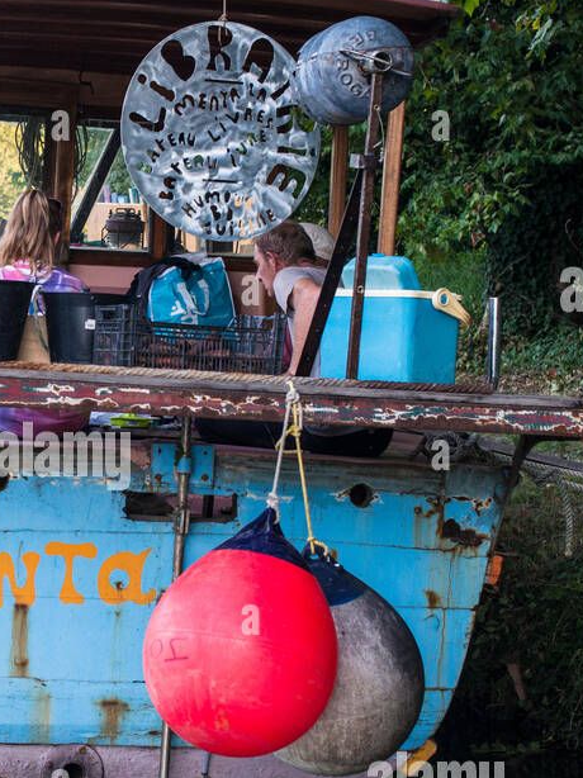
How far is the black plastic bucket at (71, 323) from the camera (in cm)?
529.7
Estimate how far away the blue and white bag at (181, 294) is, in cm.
563.7
